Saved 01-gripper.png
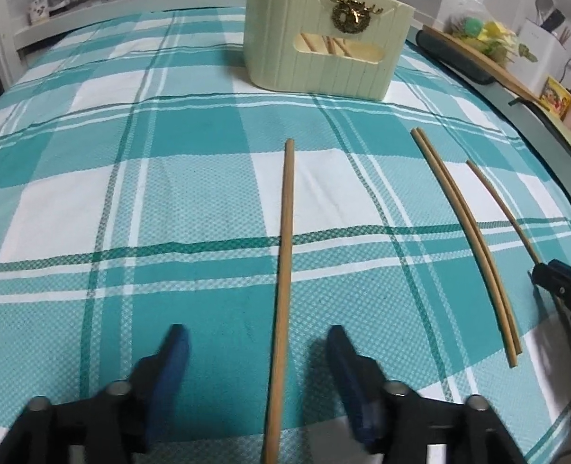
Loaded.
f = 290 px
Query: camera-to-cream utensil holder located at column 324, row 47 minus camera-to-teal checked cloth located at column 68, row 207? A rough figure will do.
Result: 10 cm
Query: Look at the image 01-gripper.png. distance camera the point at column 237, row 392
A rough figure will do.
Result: 11 cm
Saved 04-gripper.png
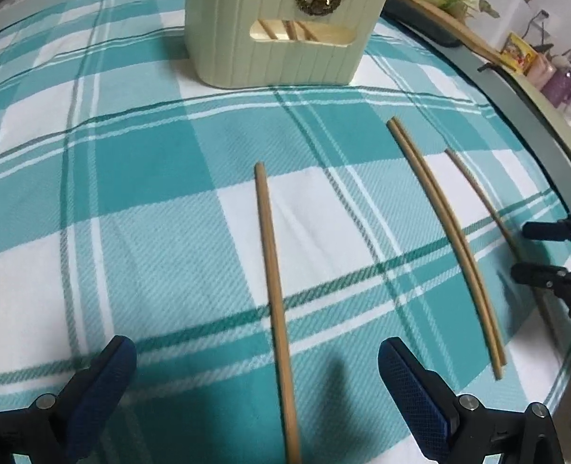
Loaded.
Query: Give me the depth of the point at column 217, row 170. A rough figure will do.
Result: 18 cm
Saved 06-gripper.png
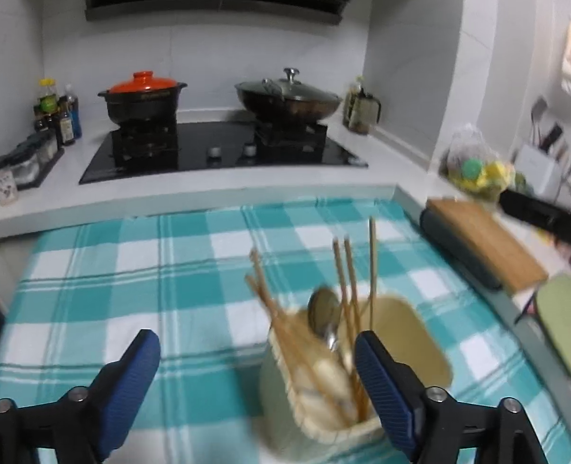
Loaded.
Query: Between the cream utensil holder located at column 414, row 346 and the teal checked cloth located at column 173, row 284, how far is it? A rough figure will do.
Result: 35 cm
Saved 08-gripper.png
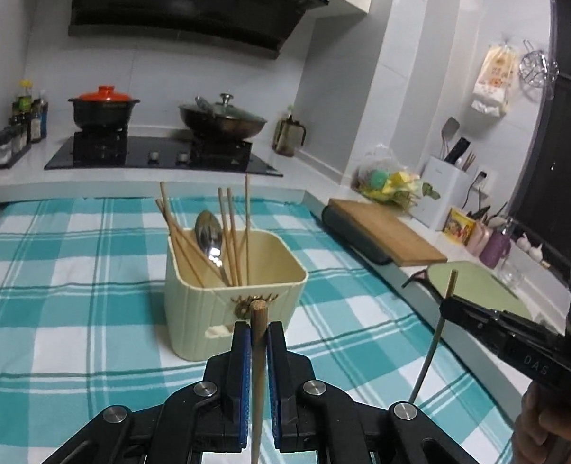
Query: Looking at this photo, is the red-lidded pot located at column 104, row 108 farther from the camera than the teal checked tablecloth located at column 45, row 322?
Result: Yes
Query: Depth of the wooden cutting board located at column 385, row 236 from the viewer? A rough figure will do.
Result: 69 cm
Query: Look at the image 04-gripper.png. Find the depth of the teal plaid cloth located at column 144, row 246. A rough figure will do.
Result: 14 cm
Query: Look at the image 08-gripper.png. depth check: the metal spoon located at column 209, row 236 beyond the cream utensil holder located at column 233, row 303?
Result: Yes
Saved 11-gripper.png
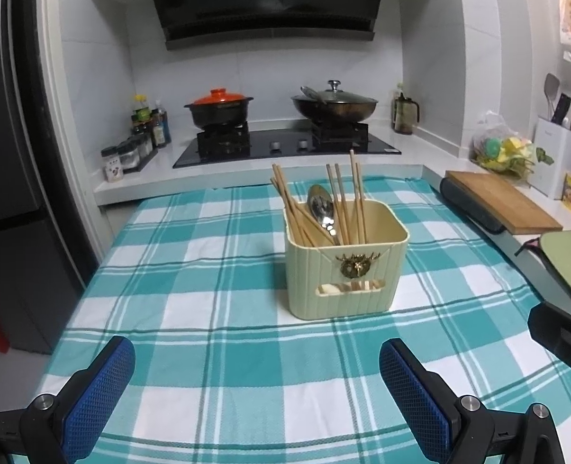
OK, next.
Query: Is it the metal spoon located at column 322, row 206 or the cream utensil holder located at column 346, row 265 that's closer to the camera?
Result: The cream utensil holder
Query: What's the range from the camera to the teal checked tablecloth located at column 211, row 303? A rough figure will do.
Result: 43 cm
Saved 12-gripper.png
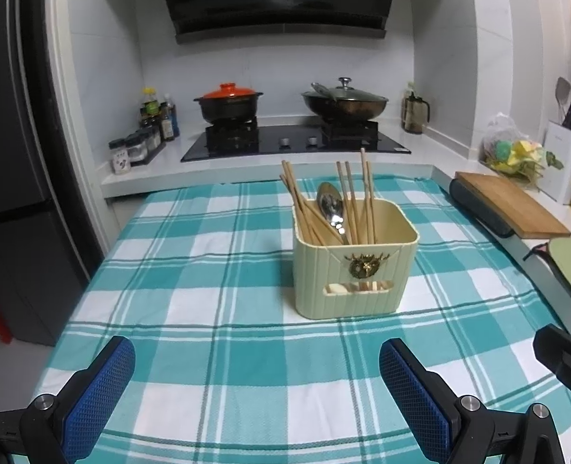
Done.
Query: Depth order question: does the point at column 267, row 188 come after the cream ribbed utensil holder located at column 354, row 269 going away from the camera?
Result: Yes
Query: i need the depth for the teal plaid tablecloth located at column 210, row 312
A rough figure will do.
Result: 41 cm
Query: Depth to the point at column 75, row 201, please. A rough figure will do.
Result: 70 cm
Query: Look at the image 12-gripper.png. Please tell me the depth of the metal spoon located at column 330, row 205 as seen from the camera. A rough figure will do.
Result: 42 cm
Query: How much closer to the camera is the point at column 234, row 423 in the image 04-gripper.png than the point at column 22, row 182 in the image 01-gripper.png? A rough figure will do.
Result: 5 cm
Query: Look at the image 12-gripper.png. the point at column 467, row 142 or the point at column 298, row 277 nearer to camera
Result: The point at column 298, row 277
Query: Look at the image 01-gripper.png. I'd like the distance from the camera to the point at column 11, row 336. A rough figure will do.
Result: 9 cm
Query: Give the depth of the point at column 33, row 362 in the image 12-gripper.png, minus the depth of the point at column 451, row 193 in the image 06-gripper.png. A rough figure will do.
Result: 22 cm
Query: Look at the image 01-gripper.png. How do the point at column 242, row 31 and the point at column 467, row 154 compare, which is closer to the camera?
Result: The point at column 467, row 154
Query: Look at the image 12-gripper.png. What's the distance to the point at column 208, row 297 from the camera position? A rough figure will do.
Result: 43 cm
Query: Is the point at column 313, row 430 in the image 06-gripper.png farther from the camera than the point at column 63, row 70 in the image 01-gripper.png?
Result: No
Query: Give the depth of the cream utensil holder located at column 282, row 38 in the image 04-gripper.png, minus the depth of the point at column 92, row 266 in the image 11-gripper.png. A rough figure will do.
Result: -61 cm
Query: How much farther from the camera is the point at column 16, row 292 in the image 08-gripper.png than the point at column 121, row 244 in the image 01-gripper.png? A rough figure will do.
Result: 16 cm
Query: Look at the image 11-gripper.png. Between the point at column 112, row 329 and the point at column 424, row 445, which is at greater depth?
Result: The point at column 112, row 329
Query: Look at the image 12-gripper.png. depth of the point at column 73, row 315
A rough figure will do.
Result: 39 cm
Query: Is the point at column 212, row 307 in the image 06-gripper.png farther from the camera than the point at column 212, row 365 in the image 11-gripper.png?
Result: Yes
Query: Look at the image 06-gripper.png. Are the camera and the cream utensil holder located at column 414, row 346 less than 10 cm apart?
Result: No
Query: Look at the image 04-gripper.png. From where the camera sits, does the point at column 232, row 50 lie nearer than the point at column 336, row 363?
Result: No
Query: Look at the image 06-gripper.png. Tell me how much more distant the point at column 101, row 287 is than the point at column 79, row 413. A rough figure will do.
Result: 33 cm
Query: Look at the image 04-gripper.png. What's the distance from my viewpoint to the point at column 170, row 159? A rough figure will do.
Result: 17 cm
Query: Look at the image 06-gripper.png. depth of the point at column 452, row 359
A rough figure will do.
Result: 37 cm
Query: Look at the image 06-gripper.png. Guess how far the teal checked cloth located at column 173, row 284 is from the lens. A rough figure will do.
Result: 42 cm
